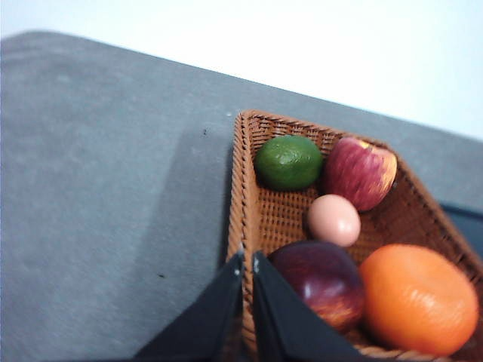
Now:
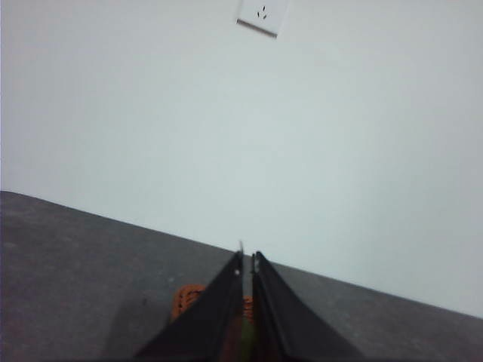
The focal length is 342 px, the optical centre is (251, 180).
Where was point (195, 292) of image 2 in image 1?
[257, 118]
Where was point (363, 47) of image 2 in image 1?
out of view
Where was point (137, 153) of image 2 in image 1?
out of view
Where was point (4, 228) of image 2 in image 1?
[55, 63]
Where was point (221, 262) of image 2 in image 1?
[278, 101]
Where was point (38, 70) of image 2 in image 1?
out of view
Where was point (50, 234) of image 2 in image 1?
[101, 70]
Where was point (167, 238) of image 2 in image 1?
[220, 77]
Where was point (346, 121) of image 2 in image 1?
out of view
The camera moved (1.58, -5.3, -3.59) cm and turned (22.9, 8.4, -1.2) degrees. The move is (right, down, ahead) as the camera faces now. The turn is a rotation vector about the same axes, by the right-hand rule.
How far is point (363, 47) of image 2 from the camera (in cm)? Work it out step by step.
Match in image 1: out of view, so can't triangulate
Estimated depth ≈ 73.5 cm
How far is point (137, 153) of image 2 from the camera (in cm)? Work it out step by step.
Match in image 1: out of view, so can't triangulate
Estimated depth ≈ 71.3 cm
